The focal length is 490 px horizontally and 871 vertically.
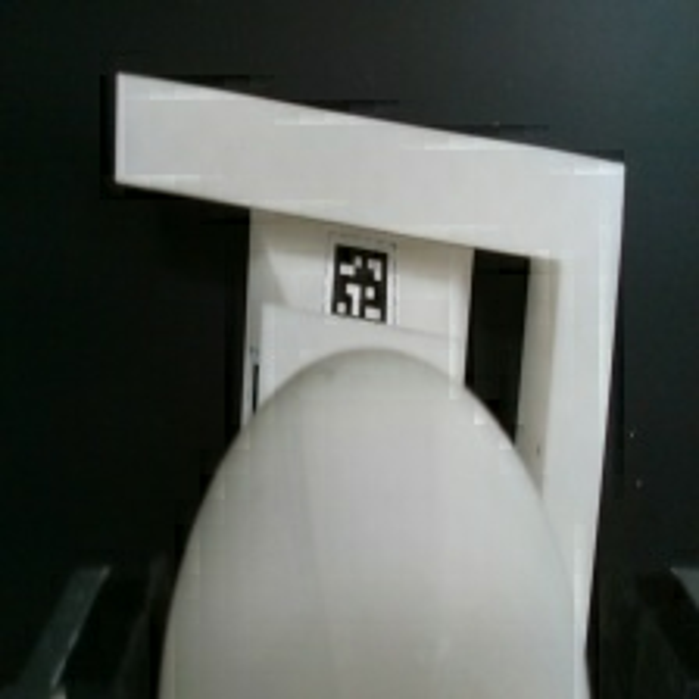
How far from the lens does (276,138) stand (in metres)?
0.164

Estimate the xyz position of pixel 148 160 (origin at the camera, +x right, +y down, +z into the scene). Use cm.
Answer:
(-6.9, -3.4, 16.5)

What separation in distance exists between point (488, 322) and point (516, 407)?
0.074 ft

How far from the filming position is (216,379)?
0.657 ft

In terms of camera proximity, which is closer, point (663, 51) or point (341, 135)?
point (341, 135)

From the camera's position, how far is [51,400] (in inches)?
7.89

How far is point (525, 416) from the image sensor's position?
19.2 cm

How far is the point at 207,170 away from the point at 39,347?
9.1cm

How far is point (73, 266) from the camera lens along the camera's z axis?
0.197 m

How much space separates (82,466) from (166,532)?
1.46 inches

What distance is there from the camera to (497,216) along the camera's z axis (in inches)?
6.57

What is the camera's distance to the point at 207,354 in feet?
0.655

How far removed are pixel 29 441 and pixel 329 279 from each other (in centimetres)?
12.9

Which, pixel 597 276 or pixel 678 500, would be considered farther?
pixel 678 500

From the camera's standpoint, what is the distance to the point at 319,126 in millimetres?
164

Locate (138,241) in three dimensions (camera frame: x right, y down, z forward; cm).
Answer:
(-8.6, -2.3, 19.7)

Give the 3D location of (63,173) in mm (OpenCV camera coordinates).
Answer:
(-114, -38, 195)

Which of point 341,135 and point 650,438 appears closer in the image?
point 341,135

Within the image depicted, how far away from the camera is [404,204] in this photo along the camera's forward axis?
0.166 meters

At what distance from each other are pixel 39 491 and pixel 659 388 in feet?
0.835

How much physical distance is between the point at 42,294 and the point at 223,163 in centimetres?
9.0
